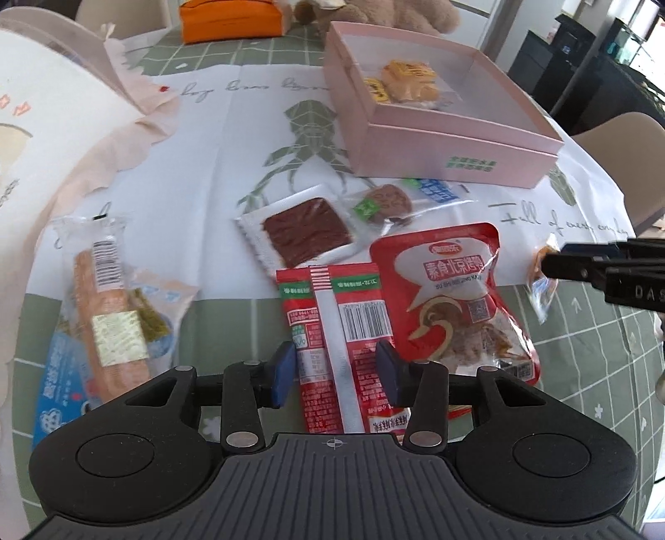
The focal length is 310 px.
### Find the distance between the dark brown square snack at pixel (307, 232) and the camera.
Around 204 mm.

### Find the distance between the barcode at pixel (366, 320) and the camera.
Around 172 mm.

### Find the distance between the red duck-print pouch at pixel (452, 290) and the camera.
Around 169 mm.

